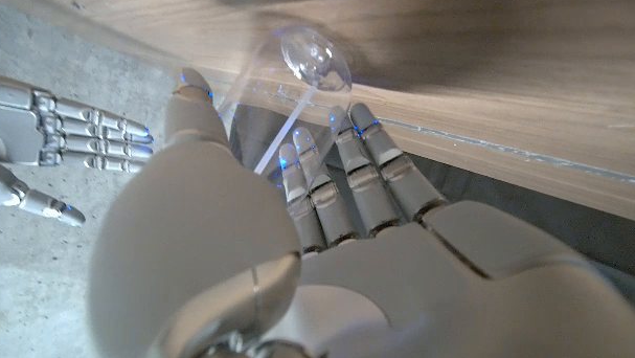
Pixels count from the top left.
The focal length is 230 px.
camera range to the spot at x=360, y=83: 182 millimeters
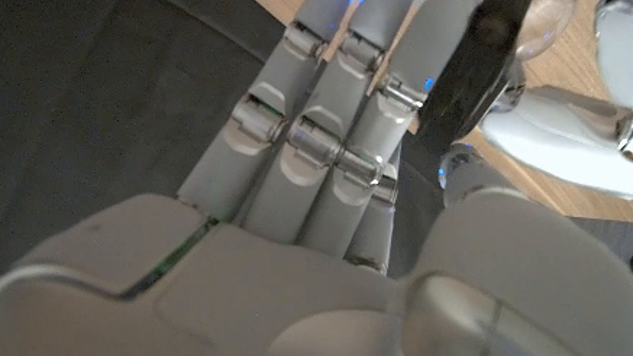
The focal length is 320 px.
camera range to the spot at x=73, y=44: 501 millimeters
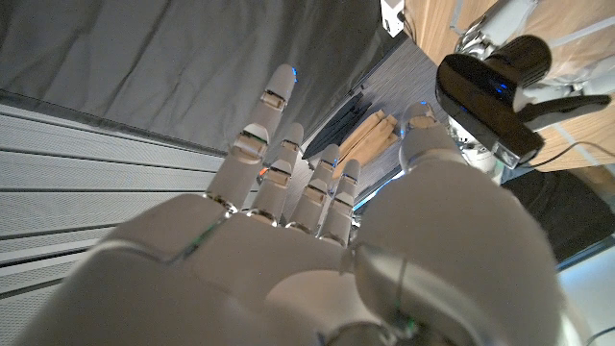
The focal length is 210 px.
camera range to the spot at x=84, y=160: 1030 millimeters
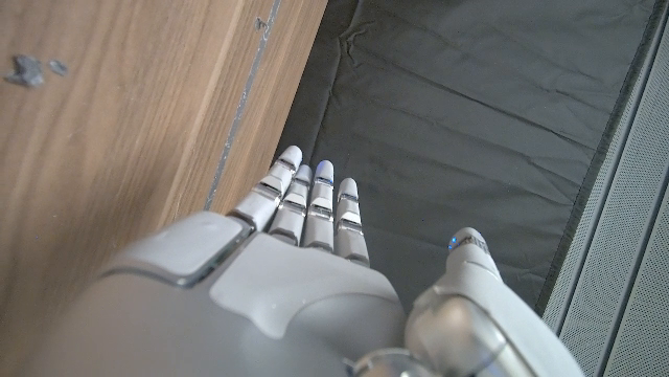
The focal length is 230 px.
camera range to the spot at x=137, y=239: 204 millimeters
